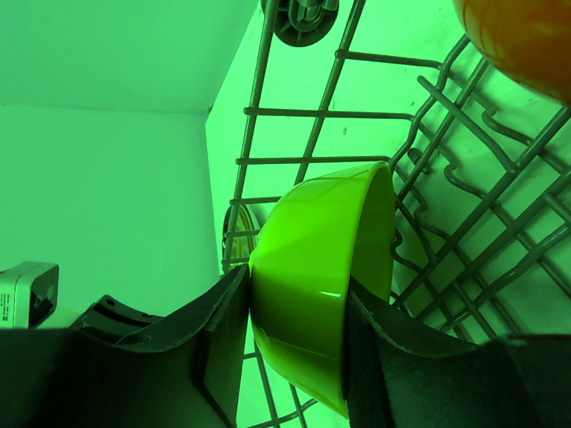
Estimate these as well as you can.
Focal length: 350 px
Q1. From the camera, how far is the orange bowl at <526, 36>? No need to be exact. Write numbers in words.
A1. Eight centimetres

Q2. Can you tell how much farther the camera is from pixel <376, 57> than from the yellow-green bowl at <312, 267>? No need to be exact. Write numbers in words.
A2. Four centimetres

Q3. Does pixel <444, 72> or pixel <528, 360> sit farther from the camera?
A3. Pixel <444, 72>

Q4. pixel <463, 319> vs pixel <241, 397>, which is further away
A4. Pixel <241, 397>

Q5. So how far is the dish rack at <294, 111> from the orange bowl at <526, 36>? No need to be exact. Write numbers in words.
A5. Ten centimetres

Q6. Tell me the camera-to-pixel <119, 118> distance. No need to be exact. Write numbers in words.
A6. Seventy-six centimetres

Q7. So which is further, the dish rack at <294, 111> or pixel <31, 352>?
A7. The dish rack at <294, 111>

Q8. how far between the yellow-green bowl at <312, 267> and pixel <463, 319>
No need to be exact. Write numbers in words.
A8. Ten centimetres

